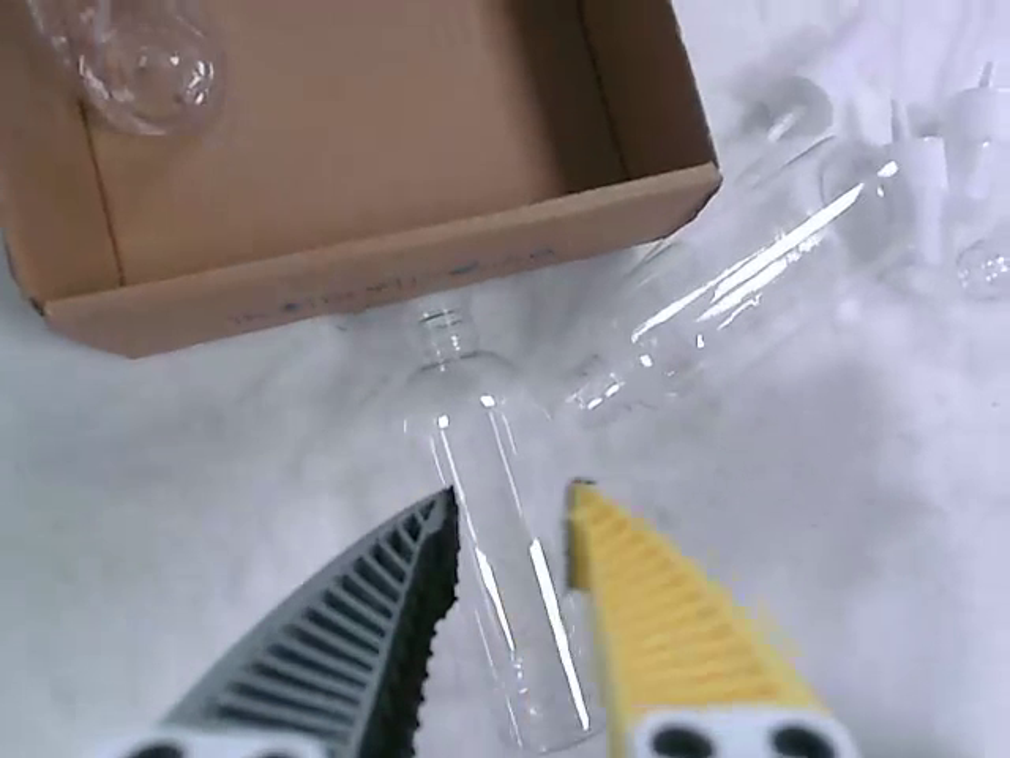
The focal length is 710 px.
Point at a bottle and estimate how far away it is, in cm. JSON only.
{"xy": [777, 253], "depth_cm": 22.6}
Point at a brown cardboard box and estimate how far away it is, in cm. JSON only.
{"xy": [401, 149], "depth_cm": 21.4}
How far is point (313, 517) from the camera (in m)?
0.199
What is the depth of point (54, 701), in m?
0.185
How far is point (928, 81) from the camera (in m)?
0.236
